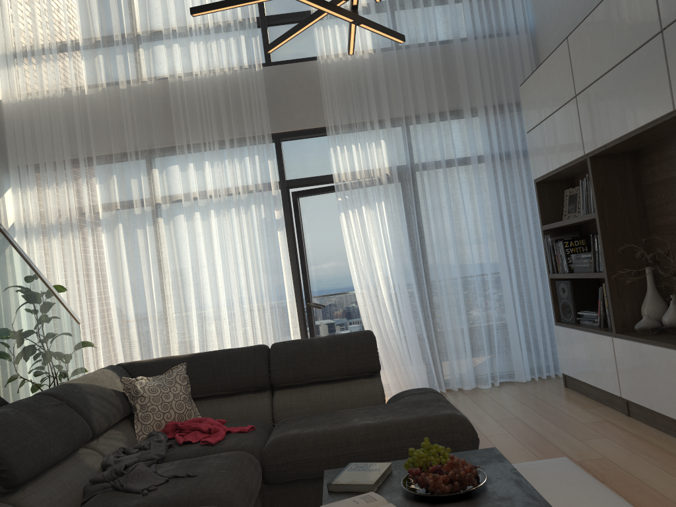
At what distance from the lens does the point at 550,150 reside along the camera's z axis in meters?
4.35

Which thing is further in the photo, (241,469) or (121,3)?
(121,3)

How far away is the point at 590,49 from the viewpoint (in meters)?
3.54

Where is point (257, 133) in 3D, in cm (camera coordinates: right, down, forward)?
(-70, -104, 510)

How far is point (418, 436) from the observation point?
2.66 metres

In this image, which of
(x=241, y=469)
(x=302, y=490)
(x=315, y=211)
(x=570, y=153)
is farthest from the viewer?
(x=315, y=211)

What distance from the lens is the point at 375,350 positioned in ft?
11.3

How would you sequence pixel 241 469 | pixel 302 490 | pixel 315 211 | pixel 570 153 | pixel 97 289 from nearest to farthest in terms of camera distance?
pixel 241 469 → pixel 302 490 → pixel 570 153 → pixel 97 289 → pixel 315 211

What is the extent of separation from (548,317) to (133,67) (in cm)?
428

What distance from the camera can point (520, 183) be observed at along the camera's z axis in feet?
17.0

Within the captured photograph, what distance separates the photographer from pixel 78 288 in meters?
5.12

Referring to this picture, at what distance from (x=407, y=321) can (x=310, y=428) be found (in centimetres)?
237

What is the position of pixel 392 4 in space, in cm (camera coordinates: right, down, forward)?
(49, -223, 524)

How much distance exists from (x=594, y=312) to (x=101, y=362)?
13.1ft

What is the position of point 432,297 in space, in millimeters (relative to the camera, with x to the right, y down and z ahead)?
(837, 388, 5172)

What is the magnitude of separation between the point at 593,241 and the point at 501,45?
2.22m

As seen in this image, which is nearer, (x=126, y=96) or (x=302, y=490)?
(x=302, y=490)

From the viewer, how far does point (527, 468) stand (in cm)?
301

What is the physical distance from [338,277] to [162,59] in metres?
2.55

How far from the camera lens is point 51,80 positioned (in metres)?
5.12

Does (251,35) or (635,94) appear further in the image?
(251,35)

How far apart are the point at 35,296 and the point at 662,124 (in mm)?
3398

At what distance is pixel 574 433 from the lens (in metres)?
3.52
